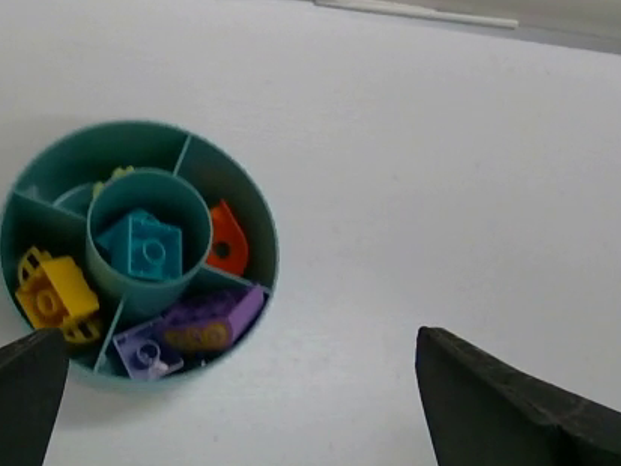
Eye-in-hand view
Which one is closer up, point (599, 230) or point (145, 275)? Point (145, 275)
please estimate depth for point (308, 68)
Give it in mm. 516 mm
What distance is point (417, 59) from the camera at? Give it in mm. 568 mm
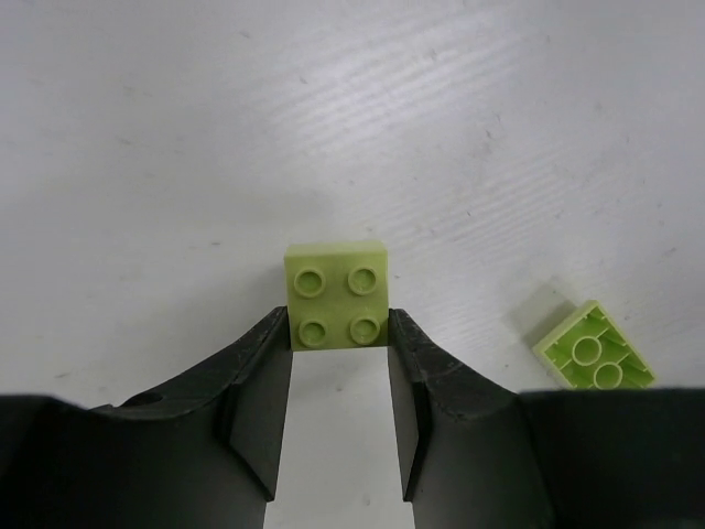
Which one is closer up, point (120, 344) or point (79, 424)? Point (79, 424)
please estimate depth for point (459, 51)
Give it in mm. 176 mm
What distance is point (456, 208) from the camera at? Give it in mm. 187 mm
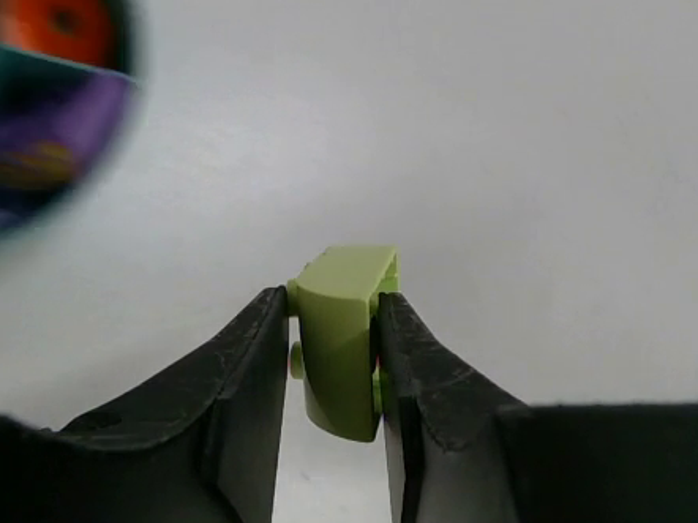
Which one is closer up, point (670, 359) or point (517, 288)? Point (517, 288)
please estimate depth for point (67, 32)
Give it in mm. 246 mm
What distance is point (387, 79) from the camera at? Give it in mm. 371 mm
